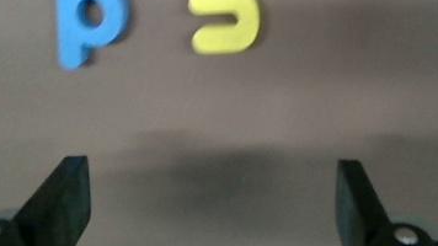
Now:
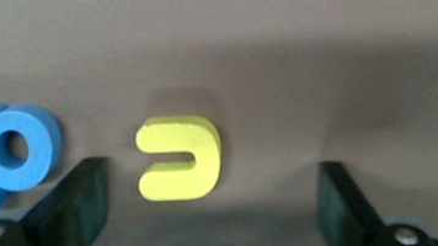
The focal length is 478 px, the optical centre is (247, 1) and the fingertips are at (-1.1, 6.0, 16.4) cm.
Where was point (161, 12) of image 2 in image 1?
out of view
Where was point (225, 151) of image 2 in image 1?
[263, 12]
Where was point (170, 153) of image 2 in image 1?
[217, 14]
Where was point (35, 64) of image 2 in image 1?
out of view
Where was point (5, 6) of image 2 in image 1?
out of view
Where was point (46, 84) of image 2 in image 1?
out of view
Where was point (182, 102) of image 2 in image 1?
out of view
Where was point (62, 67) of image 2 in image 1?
out of view
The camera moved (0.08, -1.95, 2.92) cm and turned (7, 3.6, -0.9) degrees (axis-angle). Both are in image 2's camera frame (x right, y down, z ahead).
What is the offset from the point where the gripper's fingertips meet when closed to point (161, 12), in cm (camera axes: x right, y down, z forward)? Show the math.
Same point in image 1: out of view, so can't triangulate
Depth ≈ 14.4 cm
Right of the camera = (x − centre x) × depth / focal length = (161 − 247) × 14.4 / 478 = -2.6 cm
Down from the camera = (y − centre y) × depth / focal length = (12 − 1) × 14.4 / 478 = 0.3 cm
Offset = (right, down, depth) − fingertips = (-2.6, 0.3, 14.4) − (-1.1, 6.0, 16.4) = (-1.5, -5.7, -2.0) cm
If I closed now, would that point be between the fingertips? no
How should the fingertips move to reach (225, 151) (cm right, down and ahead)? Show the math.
Same point in image 1: (263, 12)
Lens distortion: small
With the camera's turn undone = (263, 12) rotated by (-7, -3.6, 0.9) degrees = (232, 71)
Shift in y = 71 − 151 = -80 px
Pixels from centre = 71 − 1 = 70 px
Depth = (focal length × move down − pixels from centre × move ahead) / shift = (478 × (-1.95) − 70 × 2.92) / (-80) = (-932.1 − 204.4) / (-80) = -1136.5 / (-80) = 14.2 cm
Right of the camera = (x − centre x) × depth / focal length = (225 − 247) × 14.2 / 478 = -0.7 cm
Down from the camera = (y − centre y) × depth / focal length = (151 − 1) × 14.2 / 478 = 4.5 cm
Offset = (right, down, depth) − fingertips = (-0.7, 4.5, 14.2) − (-1.1, 6.0, 16.4) = (0.4, -1.5, -2.2) cm
If I closed now, would that point be between the fingertips? maybe
